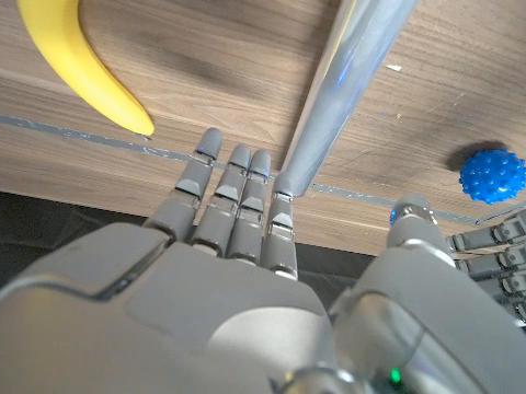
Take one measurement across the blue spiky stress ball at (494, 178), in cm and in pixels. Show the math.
Physical size ≈ 5.4 cm
Edges: (490, 151), (498, 201)
Size in the image = √((498 − 490)² + (201 − 151)²) = 51 px
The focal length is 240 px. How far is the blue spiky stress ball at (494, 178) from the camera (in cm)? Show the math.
Distance from the camera = focal length × physical size / size in the image = 240 × 5.4 / 51 = 25.4 cm
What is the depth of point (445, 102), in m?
0.239
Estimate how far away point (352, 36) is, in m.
0.165
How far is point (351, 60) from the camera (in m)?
0.176
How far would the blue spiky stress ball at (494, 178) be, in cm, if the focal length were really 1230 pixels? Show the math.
Distance from the camera = focal length × physical size / size in the image = 1230 × 5.4 / 51 = 130.2 cm
